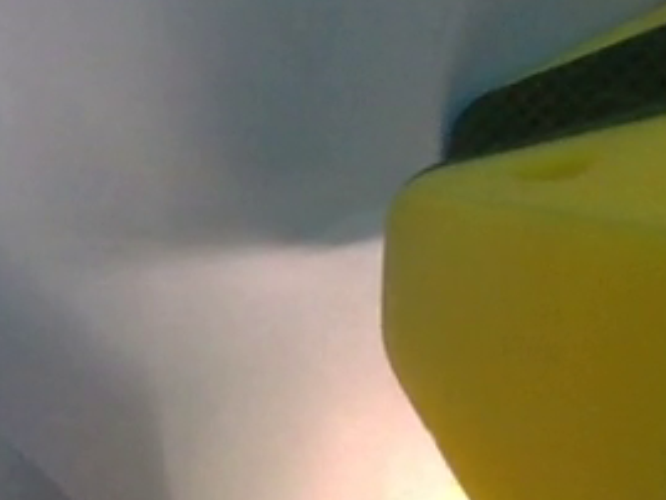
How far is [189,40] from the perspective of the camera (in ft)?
0.241

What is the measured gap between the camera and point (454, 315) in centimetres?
6.6

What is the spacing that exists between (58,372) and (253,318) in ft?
0.059

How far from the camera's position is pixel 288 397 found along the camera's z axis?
8.7 centimetres

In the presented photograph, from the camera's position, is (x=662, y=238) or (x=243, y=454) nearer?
(x=662, y=238)

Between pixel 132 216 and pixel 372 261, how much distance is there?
0.025 meters

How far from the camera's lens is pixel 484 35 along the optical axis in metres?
0.090

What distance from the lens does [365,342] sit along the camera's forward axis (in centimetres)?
9.1

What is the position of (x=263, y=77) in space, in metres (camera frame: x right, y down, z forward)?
(-0.006, -0.013, 0.078)

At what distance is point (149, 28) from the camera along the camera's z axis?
7.1 cm

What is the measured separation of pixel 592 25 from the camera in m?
0.097

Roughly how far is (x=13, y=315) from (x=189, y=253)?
0.60 inches

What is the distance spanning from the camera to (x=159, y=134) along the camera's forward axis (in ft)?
0.240

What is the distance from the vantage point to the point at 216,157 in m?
0.077

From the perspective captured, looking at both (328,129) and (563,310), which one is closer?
(563,310)

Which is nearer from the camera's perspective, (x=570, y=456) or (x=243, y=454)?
(x=570, y=456)

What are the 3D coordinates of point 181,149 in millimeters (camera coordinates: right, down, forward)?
(-12, -8, 75)

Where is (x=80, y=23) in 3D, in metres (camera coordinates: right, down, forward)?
(-0.018, -0.016, 0.068)

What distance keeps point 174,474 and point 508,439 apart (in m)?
0.032

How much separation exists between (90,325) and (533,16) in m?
0.049
